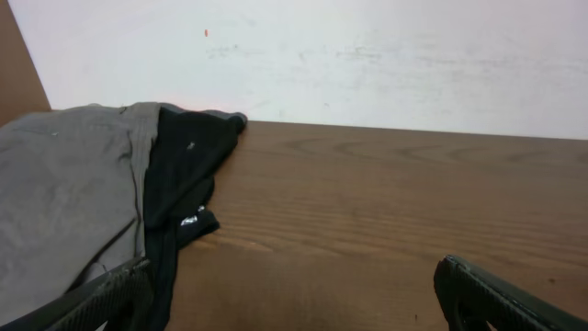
What sign is the grey cloth at <74, 151>'s horizontal offset from centre if leftward counts as positive, positive or negative?
Answer: positive
Which side should I shove the black garment at <197, 134> from, right or left, so it slides out of the frame across the closer side edge?
Answer: right
